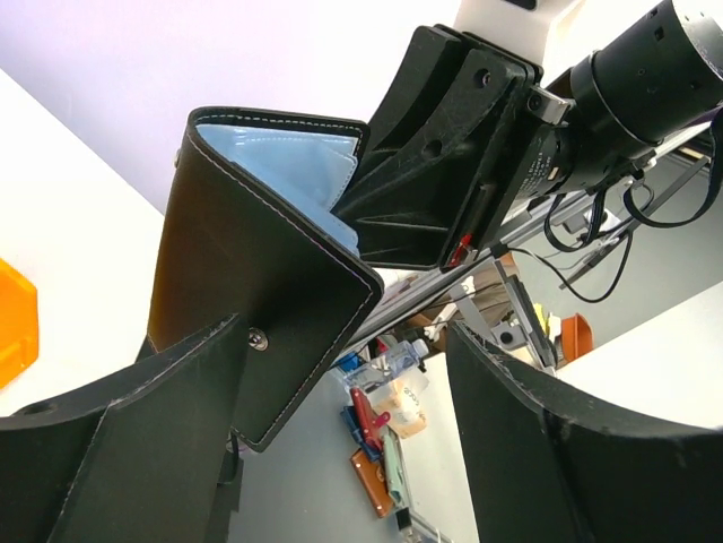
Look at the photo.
Judged by distance to the camera, the black stitched leather wallet located at (x=254, y=248) versus the orange box located at (x=18, y=293) is closer.
Horizontal move in the image needed to bring the orange box located at (x=18, y=293) to the black stitched leather wallet located at (x=254, y=248): right.
